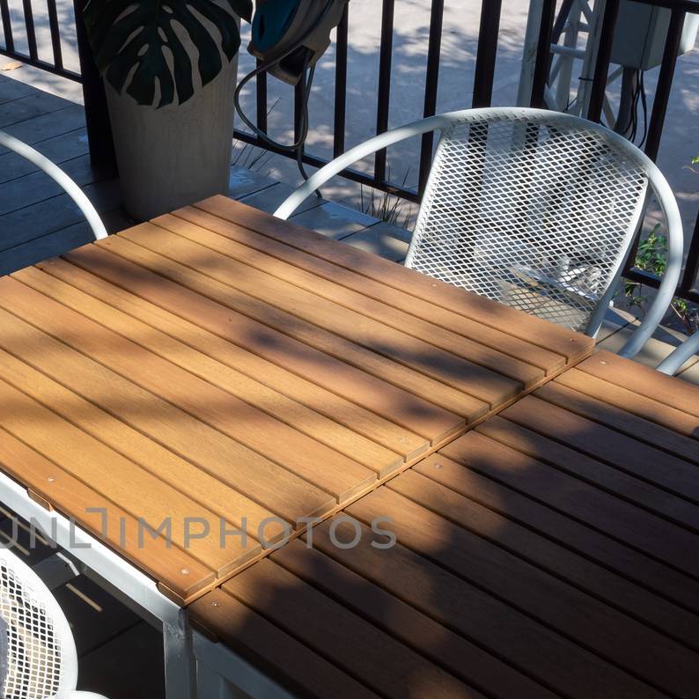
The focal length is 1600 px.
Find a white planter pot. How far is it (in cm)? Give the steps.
Position in the image: (173, 147)
Opposite edges: (121, 203), (232, 63)
Size in the image = √((232 − 121)² + (203 − 63)²) = 179 px
Real size ≈ 41.4 cm
Distance from the camera = focal length × real size / size in the image = 1600 × 41.4 / 179 = 370.1 cm
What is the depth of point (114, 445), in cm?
196.4
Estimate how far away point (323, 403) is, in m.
2.02
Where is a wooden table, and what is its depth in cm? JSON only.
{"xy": [192, 412], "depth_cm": 201.5}
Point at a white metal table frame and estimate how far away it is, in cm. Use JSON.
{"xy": [131, 592], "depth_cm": 182.5}
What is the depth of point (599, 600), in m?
1.72
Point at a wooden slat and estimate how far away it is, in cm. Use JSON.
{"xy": [651, 589], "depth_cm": 173.0}
